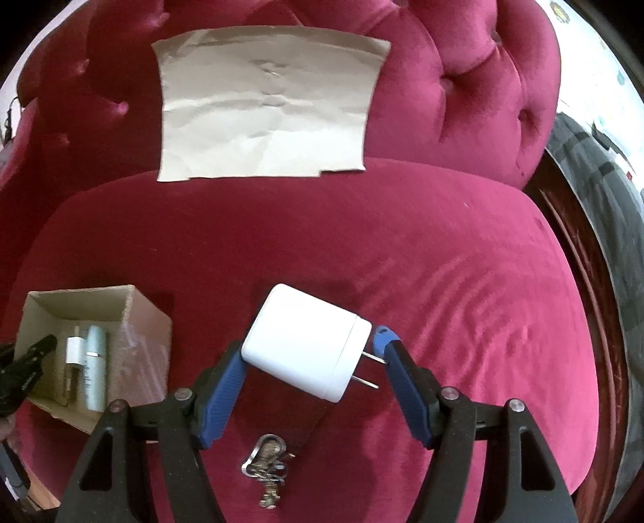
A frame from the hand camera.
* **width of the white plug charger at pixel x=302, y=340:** 4.9 centimetres.
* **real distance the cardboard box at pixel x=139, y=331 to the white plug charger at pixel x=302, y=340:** 13.8 centimetres.
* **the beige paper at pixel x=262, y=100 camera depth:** 27.5 centimetres.
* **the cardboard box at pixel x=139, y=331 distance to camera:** 14.9 centimetres.
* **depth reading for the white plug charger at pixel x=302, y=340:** 10.3 centimetres.
